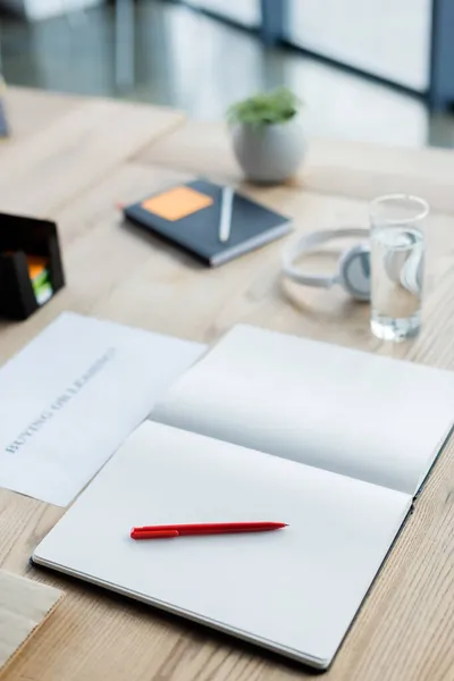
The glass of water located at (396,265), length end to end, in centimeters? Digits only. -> 15
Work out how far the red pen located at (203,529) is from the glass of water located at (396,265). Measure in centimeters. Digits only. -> 40
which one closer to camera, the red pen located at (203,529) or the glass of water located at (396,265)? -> red pen
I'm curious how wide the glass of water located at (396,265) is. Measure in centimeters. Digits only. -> 5
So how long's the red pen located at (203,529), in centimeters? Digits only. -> 14
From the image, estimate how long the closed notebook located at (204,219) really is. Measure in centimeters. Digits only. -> 20
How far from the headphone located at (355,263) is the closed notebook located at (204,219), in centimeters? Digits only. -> 25
